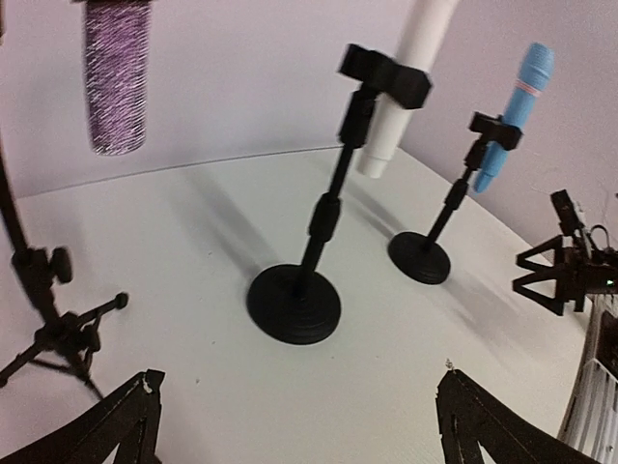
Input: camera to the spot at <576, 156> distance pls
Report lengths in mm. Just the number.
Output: 569
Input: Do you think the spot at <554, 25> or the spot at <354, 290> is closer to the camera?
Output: spot at <354, 290>
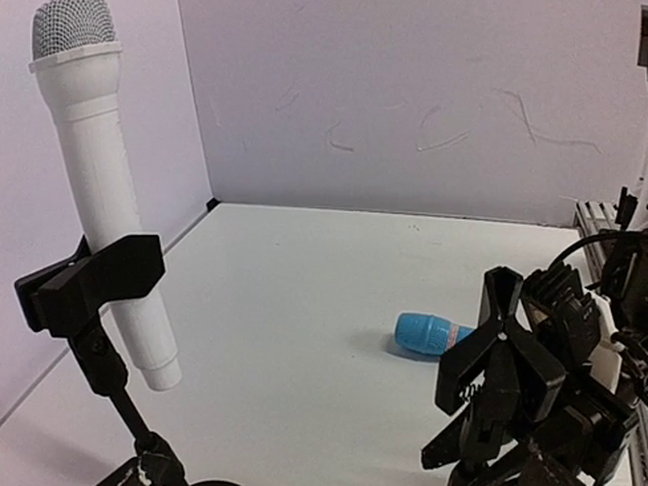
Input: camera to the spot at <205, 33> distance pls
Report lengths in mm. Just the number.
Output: 799
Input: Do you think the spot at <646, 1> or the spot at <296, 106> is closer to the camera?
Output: spot at <646, 1>
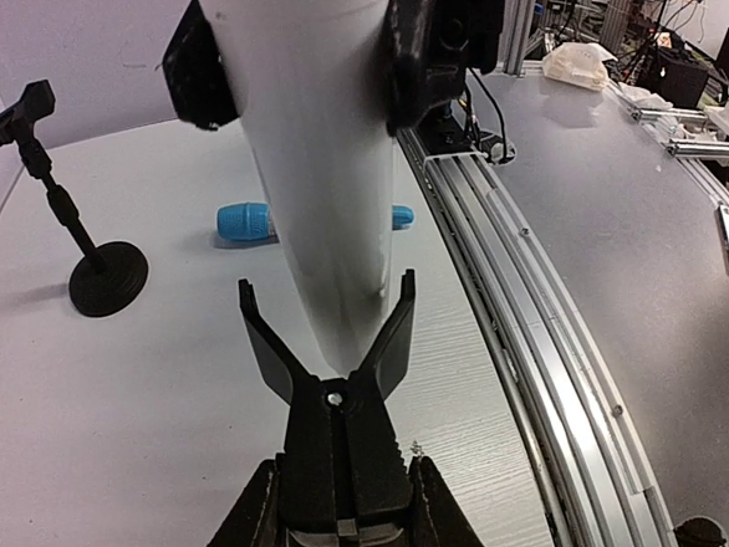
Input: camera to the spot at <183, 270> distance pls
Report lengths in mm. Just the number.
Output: 474
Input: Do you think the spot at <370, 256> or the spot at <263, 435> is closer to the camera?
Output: spot at <370, 256>
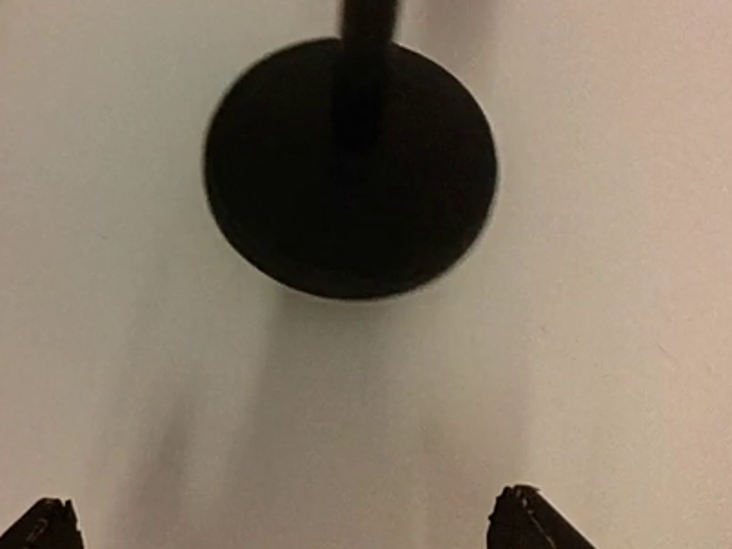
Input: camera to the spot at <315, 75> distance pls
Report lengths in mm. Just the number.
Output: 233
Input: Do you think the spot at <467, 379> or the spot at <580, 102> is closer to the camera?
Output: spot at <467, 379>
